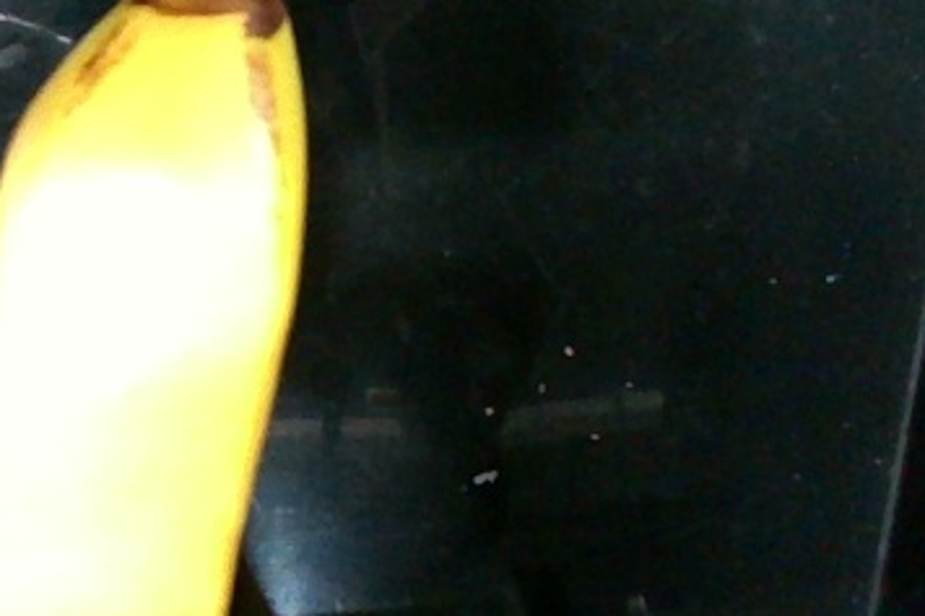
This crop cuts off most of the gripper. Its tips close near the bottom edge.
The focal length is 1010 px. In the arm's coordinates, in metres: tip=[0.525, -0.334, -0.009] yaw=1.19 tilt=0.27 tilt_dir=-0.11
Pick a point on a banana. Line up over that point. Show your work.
Banana: pixel (123, 370)
Where the gripper would land: (261, 602)
Error right in the image ~ -0.012 m
Error up in the image ~ 0.064 m
Image right, in the arm's axes = (cos(yaw), sin(yaw)) = (cos(1.19), sin(1.19)) = (0.372, 0.928)
Image up, in the arm's axes = (-sin(yaw), cos(yaw)) = (-0.928, 0.372)
Move = error right * image right + error up * image up = -0.012 * (0.372, 0.928) + 0.064 * (-0.928, 0.372) = (-0.064, 0.013) m
Target = tip + move = (0.525, -0.334) + (-0.064, 0.013) = (0.461, -0.321) m
Length of the move = sqrt((-0.064)**2 + 0.013**2) = 0.065 m
Lined up before moving (within 0.02 m)? 0.065 >= 0.02, so no
